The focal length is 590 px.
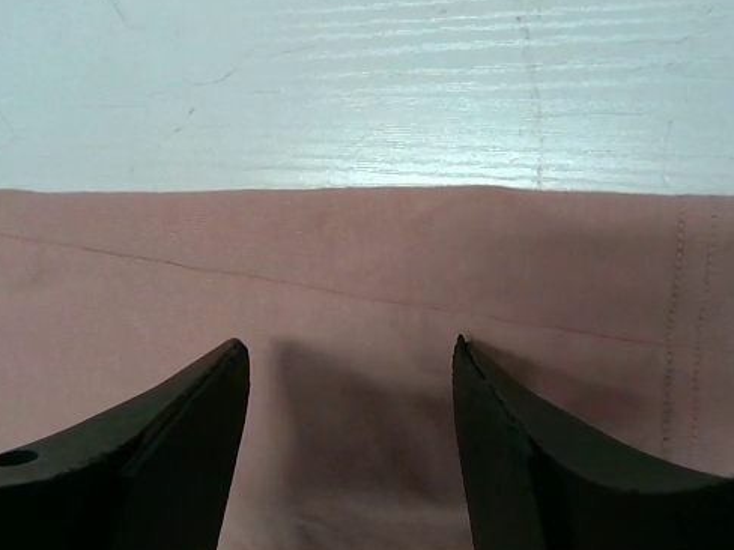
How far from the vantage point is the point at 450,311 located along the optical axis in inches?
6.15

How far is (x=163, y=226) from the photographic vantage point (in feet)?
0.59

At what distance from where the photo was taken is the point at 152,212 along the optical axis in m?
0.18

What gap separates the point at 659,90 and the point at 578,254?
0.146ft

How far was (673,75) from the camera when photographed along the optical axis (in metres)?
0.14

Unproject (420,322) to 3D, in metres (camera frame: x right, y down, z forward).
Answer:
(0.014, 0.013, 0.158)

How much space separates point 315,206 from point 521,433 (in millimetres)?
98

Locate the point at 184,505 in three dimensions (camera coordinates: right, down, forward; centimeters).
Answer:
(-3.1, 3.9, 9.8)

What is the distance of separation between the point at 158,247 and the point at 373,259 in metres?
0.07

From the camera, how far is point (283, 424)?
0.552 feet

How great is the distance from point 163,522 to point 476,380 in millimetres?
63

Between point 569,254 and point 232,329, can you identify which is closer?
point 569,254

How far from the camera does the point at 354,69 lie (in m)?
0.16

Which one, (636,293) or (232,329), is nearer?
(636,293)

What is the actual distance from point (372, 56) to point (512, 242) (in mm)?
64

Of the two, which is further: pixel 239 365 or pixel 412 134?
pixel 412 134

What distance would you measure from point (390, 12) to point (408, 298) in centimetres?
7.8

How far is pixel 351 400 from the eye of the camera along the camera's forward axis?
16.3 cm

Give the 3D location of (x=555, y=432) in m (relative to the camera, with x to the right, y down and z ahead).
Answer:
(0.028, 0.024, 0.088)

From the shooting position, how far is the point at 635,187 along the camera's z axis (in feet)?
0.48

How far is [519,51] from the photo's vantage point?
152 millimetres
